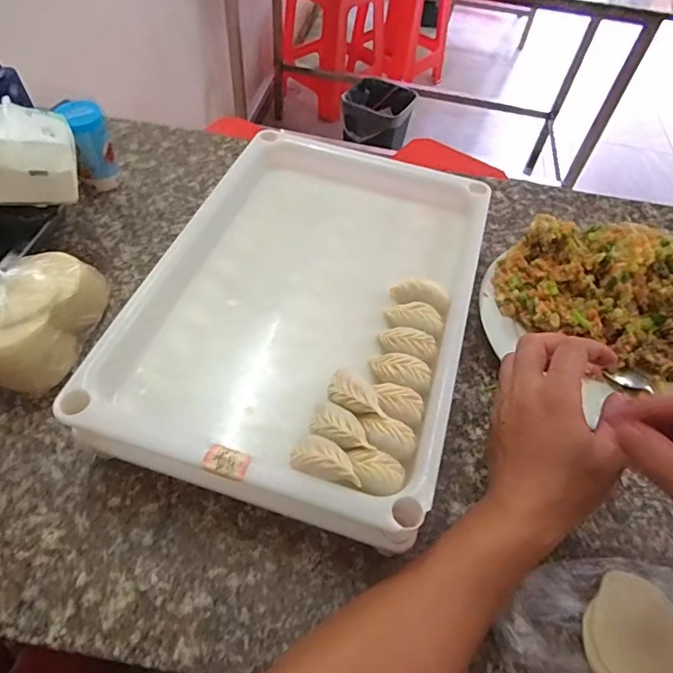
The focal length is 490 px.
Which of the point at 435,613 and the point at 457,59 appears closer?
the point at 435,613

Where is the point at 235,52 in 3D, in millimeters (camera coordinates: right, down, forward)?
(-293, -828, 1426)

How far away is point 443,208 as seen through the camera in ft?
1.715

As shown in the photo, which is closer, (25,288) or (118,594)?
(118,594)

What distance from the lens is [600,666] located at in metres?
0.330

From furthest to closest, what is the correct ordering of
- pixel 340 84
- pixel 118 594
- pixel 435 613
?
1. pixel 340 84
2. pixel 118 594
3. pixel 435 613

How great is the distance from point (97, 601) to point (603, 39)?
6.083 feet

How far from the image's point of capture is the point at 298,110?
2.163 meters

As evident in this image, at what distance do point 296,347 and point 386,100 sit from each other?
1627mm

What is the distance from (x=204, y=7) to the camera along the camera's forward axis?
127.2 cm

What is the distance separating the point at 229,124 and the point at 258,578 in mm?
1177

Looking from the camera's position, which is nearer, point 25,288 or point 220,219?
point 25,288

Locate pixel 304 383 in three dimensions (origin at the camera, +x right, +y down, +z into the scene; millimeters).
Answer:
(-26, 38, 394)

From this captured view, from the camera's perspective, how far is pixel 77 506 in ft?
1.220

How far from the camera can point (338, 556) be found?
14.45 inches

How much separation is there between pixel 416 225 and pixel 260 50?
1.605 meters

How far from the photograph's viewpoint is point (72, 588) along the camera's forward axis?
1.111 ft

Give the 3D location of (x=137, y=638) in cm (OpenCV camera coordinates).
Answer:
(-13.3, 20.2, 32.7)

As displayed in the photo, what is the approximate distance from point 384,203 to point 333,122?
1.668 metres

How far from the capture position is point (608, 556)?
380mm

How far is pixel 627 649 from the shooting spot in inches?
13.25

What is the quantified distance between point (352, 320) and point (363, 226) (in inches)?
5.04

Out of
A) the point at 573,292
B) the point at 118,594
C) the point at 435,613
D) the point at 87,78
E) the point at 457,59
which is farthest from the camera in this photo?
the point at 457,59
